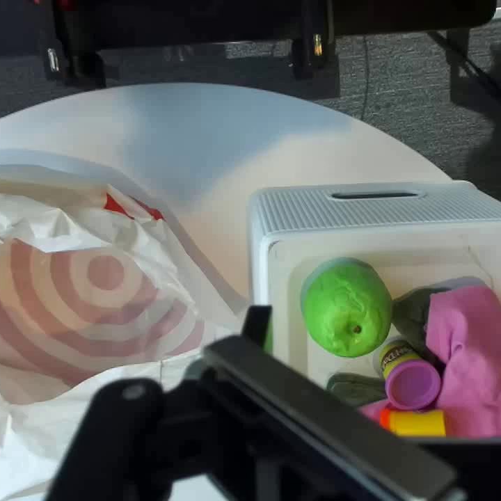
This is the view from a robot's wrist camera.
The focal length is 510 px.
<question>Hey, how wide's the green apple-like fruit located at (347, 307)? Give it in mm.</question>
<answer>80</answer>
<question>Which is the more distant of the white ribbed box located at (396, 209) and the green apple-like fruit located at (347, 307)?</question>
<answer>white ribbed box</answer>
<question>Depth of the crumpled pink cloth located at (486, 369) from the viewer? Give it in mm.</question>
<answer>443</answer>
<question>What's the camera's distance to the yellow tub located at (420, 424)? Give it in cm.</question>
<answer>45.5</answer>
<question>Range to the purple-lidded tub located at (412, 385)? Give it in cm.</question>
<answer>46.2</answer>
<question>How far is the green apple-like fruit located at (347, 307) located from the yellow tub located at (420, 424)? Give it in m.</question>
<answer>0.133</answer>
